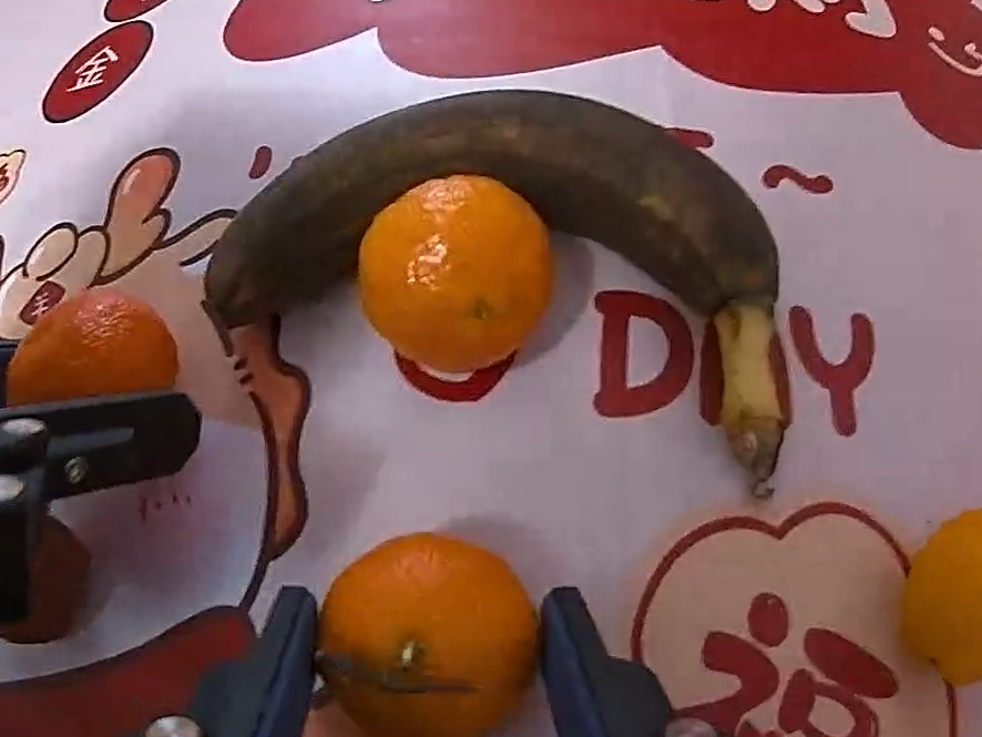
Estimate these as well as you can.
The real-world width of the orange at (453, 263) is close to 39 mm.
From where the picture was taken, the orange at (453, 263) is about 126 mm away.
